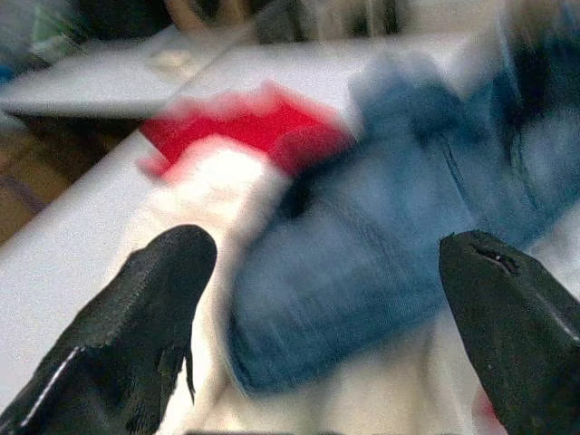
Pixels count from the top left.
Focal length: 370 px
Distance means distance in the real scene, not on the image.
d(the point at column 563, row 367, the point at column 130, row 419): 0.07 m
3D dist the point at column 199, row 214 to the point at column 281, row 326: 0.18 m
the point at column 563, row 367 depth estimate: 0.06 m
